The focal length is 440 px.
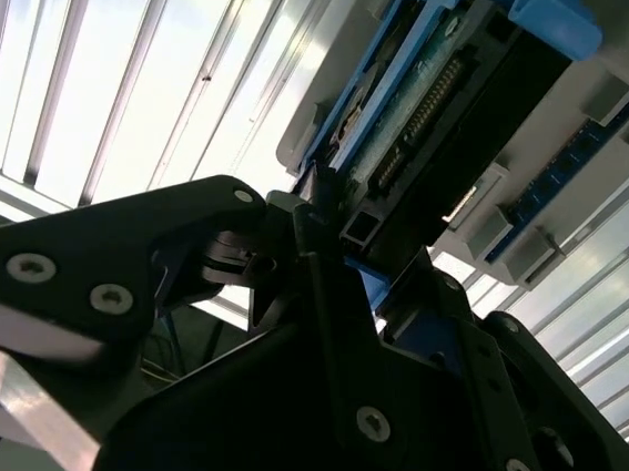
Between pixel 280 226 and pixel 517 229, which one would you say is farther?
pixel 517 229

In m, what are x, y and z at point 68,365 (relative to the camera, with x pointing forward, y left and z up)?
(0.068, 0.038, -0.020)

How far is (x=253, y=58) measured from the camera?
265 millimetres

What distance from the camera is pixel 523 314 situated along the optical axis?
35.2cm

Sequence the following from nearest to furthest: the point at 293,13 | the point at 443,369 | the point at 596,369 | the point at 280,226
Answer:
the point at 443,369 → the point at 280,226 → the point at 293,13 → the point at 596,369

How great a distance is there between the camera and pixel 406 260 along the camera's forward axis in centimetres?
12.8

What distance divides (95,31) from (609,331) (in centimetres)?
43.7

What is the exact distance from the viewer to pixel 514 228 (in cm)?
28.3

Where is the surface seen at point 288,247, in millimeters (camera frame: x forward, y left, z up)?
(116, 7, -3)

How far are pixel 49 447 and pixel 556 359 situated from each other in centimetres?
40.7

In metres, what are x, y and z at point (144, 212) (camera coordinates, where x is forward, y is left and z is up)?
(0.093, 0.036, 0.005)

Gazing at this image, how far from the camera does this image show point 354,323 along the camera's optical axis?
8.7 cm

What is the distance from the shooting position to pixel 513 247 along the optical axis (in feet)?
1.016

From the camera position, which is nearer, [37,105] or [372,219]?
[372,219]

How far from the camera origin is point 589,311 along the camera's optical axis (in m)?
0.347

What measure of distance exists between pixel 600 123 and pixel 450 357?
21.9 centimetres

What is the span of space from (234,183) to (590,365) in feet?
1.281

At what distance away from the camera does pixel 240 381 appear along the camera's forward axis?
7.3cm

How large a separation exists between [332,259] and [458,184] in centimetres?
4.0

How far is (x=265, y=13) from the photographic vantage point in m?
0.252

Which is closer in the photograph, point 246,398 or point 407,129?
point 246,398

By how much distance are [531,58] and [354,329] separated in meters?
0.072

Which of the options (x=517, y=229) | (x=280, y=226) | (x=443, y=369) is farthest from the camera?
(x=517, y=229)
